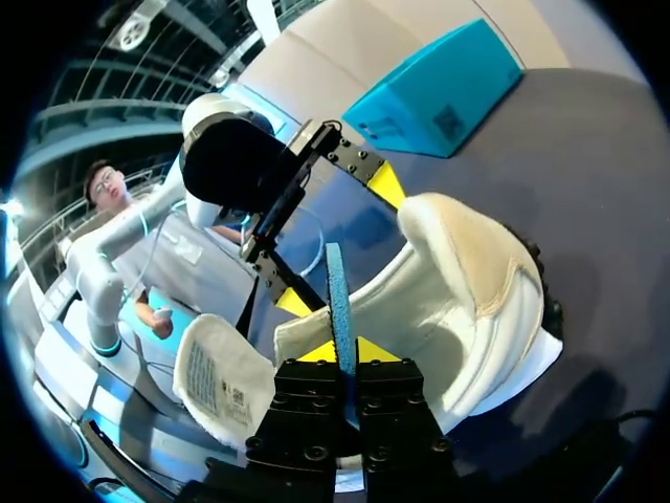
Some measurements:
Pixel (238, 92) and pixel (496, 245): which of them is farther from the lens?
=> pixel (238, 92)
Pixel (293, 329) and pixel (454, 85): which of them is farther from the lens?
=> pixel (454, 85)
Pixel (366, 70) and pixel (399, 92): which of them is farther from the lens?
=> pixel (366, 70)
